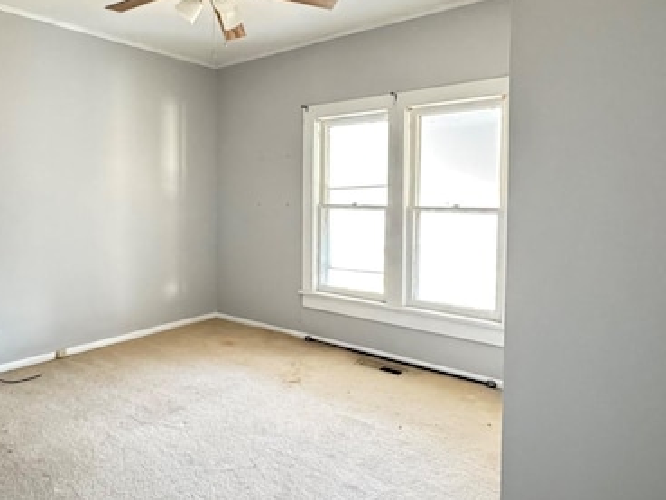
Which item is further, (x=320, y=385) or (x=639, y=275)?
(x=320, y=385)

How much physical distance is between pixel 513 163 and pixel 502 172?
5.67 ft

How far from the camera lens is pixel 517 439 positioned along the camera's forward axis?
6.49ft

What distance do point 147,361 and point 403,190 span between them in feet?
8.10

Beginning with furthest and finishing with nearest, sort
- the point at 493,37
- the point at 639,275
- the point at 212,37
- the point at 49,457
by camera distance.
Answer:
the point at 212,37 > the point at 493,37 > the point at 49,457 > the point at 639,275

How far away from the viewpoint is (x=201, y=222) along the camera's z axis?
498 centimetres

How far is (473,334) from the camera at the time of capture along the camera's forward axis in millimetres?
3717

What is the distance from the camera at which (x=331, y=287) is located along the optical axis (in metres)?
4.50

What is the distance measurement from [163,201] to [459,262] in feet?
9.04

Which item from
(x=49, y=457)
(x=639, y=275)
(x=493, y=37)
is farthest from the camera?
(x=493, y=37)

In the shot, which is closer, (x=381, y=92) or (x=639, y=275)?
(x=639, y=275)

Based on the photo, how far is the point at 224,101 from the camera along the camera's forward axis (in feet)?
16.2

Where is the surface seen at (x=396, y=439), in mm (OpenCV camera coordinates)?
(324, 1028, 2805)

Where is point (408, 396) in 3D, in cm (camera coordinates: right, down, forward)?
(48, 96, 340)

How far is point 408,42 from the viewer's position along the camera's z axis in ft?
12.5

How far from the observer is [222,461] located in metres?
2.49

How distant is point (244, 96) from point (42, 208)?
2209mm

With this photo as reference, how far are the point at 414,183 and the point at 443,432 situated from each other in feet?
6.13

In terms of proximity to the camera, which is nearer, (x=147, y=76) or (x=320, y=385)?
(x=320, y=385)

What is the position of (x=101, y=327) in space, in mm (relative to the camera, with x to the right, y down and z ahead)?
(-2049, 677, 4126)

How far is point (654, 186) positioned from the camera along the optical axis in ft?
5.46

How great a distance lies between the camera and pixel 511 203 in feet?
6.28

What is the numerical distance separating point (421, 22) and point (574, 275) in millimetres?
2645
